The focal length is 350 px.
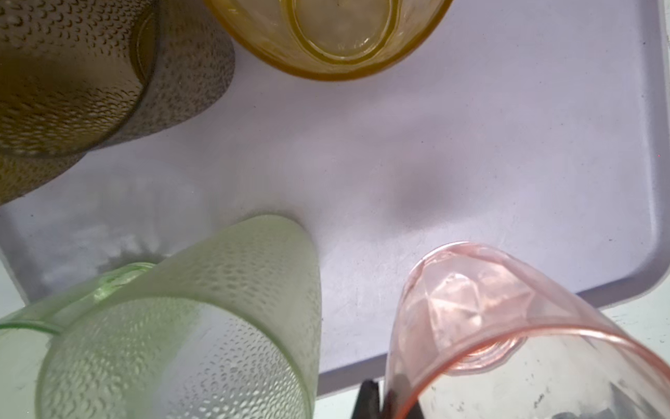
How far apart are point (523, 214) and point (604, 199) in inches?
2.01

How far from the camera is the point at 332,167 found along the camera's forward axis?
0.670 feet

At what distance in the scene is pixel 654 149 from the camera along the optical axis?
184mm

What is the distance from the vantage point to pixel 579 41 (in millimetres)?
175

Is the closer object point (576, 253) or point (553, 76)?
point (553, 76)

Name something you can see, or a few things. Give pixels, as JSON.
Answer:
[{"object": "frosted green glass", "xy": [189, 366]}, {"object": "clear pink glass", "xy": [535, 379]}]

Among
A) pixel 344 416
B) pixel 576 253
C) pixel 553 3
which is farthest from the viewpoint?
pixel 344 416

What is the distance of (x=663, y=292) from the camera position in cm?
21.0

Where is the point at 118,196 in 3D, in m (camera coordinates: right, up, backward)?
(-0.120, 0.008, -0.218)

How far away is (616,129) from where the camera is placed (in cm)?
18.4

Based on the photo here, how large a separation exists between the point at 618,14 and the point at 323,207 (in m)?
0.194

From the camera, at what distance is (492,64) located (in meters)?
0.182

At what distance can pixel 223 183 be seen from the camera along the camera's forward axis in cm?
21.1

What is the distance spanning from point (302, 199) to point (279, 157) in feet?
0.085

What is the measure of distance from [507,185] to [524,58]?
0.068 m

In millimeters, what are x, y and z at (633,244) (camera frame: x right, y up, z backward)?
(190, -21, -200)

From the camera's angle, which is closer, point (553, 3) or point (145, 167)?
point (553, 3)

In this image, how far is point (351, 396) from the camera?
0.806 feet
